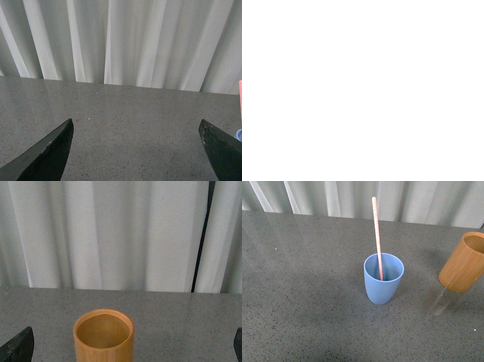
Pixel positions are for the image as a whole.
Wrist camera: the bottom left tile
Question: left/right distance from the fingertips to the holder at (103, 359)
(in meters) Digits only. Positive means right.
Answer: -0.016

